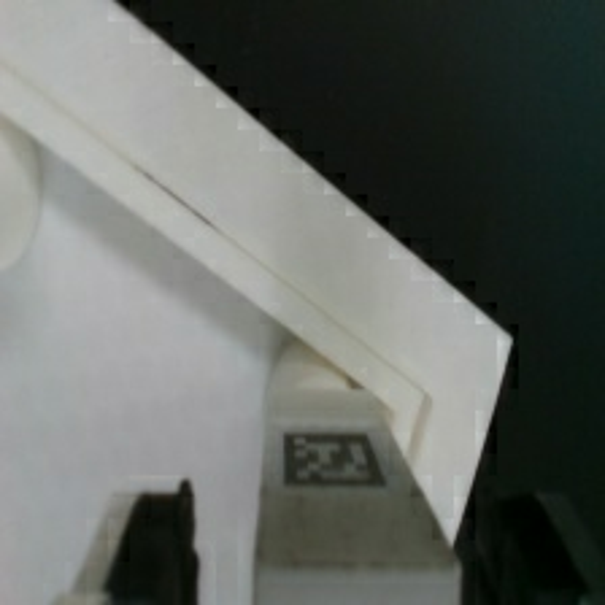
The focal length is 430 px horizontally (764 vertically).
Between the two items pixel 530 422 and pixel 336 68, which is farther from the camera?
pixel 530 422

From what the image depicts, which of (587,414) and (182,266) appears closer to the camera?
(182,266)

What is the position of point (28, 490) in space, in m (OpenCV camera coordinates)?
(-0.095, 0.037, 0.145)

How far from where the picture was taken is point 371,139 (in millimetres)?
149

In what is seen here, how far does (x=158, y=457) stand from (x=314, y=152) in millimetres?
81

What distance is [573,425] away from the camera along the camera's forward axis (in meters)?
0.173

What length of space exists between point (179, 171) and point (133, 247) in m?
0.035

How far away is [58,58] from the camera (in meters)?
0.109

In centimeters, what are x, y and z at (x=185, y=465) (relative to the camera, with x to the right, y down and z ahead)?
(-4.3, 3.4, 15.2)

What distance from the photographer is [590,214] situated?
163 mm

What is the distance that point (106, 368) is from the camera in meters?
0.144

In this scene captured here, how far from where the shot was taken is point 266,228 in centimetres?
12.0

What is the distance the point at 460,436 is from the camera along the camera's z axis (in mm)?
136

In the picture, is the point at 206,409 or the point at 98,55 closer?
the point at 98,55

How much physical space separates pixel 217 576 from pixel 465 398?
0.313 ft

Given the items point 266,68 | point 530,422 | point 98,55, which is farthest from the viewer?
point 530,422

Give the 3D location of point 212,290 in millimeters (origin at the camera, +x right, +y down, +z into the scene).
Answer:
(-32, -1, 146)

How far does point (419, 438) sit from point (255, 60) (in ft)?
0.286

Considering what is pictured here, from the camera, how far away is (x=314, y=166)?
148 mm

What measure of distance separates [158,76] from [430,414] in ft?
0.317

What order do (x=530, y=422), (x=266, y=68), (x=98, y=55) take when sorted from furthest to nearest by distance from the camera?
(x=530, y=422) → (x=266, y=68) → (x=98, y=55)

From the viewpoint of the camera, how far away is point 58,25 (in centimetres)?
10.8

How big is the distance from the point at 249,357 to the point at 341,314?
4.0 cm
